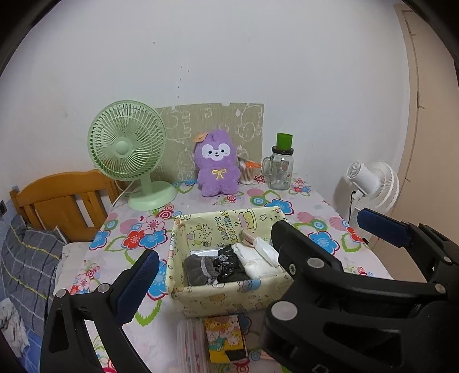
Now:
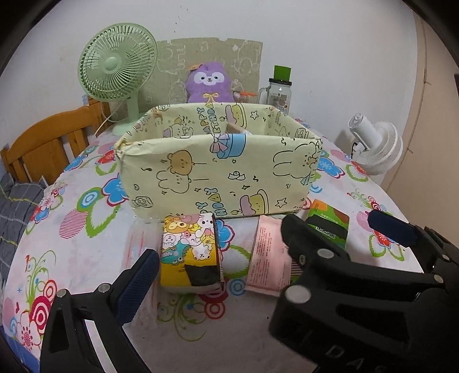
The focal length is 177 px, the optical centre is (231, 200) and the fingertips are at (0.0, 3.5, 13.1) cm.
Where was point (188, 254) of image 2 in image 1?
[225, 344]
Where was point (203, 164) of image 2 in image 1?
[232, 296]
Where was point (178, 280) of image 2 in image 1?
[222, 359]
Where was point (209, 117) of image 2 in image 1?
[225, 223]
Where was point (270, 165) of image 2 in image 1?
[276, 289]
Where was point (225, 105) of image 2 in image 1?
[238, 212]
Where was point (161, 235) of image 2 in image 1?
[204, 330]
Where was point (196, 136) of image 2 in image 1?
[227, 285]
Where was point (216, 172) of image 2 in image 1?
[240, 298]
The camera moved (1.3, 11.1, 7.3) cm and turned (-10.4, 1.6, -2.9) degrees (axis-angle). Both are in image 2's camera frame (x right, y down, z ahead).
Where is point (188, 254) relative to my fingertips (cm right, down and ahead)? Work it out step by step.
Match in image 1: (225, 344)
Lens distortion: too large to triangulate
Depth by eye ≈ 13.6 cm
Right of the camera ≈ -3.5 cm
Down from the camera ≈ 4.4 cm
Offset = (right, down, depth) − fingertips = (-3.5, 4.4, 13.6) − (0.0, 3.5, 13.1) = (-3.5, 0.9, 0.5) cm
Would closing now pinch that exact spot? maybe
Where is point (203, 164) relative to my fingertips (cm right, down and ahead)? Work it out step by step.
Match in image 1: (232, 296)
Lens distortion: too large to triangulate
Depth by eye ≈ 14.2 cm
Right of the camera = (x − centre x) × depth ÷ focal length = (203 − 231) × 14.2 ÷ 177 = -2.2 cm
Down from the camera = (y − centre y) × depth ÷ focal length = (164 − 200) × 14.2 ÷ 177 = -2.9 cm
Offset = (right, down, depth) − fingertips = (-2.2, -2.9, 14.2) − (0.0, 3.5, 13.1) = (-2.2, -6.4, 1.1) cm
Would closing now pinch that exact spot? no
